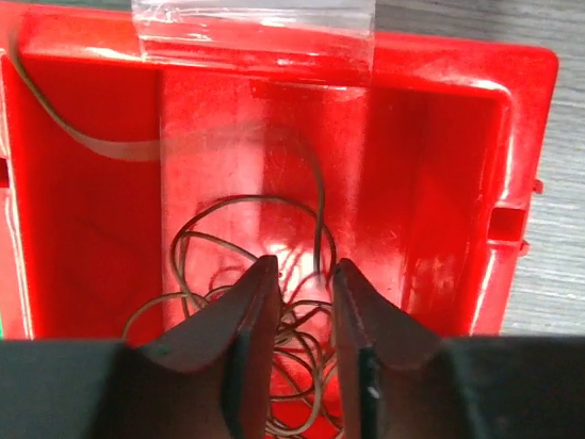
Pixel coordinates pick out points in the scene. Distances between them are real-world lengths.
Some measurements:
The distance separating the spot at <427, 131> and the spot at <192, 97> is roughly 8.5 centimeters.
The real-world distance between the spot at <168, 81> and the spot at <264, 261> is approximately 7.8 centimeters.
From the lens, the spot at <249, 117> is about 17.0 centimeters away.
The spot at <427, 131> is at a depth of 15.5 centimeters.
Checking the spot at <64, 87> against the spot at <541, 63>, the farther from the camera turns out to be the spot at <64, 87>.
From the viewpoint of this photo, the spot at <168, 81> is 16.9 centimeters away.
